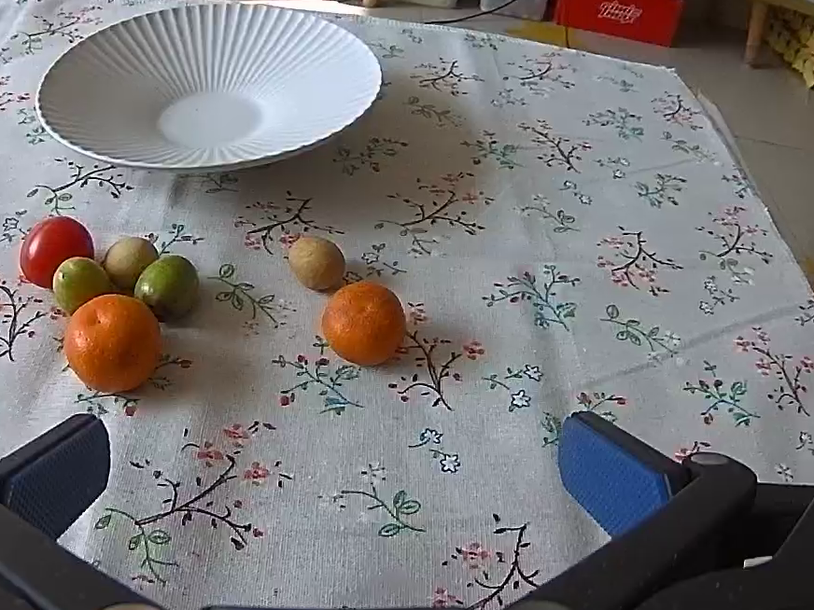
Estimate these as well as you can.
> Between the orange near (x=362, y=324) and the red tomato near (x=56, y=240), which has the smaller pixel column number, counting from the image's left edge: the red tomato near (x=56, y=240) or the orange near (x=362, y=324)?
The red tomato.
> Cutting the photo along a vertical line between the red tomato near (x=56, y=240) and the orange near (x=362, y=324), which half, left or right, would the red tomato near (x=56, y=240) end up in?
Left.
